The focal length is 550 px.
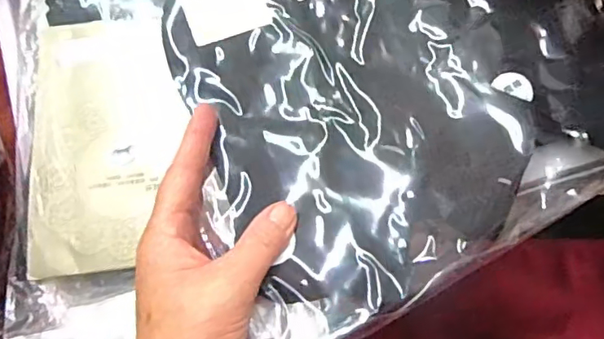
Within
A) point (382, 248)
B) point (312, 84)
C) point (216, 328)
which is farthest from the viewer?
point (312, 84)

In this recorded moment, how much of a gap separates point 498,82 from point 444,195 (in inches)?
3.09

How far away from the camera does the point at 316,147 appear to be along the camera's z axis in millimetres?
316

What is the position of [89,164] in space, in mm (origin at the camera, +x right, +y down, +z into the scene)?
(-139, -5, 372)

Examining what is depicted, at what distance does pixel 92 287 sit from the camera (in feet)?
1.20

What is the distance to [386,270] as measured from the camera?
0.948ft

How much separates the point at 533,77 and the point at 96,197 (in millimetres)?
281

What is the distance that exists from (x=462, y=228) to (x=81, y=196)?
238 millimetres

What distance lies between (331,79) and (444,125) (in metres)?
0.07

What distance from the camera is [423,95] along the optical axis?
1.034ft

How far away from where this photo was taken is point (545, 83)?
1.016 feet

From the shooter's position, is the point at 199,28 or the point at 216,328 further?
the point at 199,28

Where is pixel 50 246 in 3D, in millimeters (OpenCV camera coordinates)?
(-155, 46, 357)

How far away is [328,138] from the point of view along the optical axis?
0.32 m

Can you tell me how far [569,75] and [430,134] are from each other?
0.292 ft

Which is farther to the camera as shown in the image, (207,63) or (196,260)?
(207,63)

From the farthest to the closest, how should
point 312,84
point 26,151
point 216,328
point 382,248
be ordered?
point 26,151 → point 312,84 → point 382,248 → point 216,328

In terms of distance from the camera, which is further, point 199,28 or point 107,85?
point 107,85

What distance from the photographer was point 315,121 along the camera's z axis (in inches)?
12.66

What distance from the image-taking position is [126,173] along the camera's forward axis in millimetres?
369

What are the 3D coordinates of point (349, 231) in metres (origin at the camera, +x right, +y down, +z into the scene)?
(0.026, 0.032, 0.299)

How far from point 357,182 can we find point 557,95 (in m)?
0.13

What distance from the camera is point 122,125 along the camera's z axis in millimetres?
378
